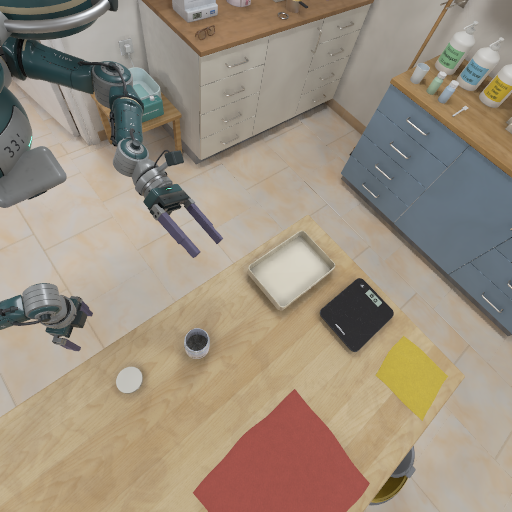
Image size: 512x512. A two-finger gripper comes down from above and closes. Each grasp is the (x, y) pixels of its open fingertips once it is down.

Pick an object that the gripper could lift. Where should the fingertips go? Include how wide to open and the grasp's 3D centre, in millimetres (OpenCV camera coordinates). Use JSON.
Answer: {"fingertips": [[128, 363], [131, 396]], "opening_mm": 85, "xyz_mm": [-347, 340, 863]}

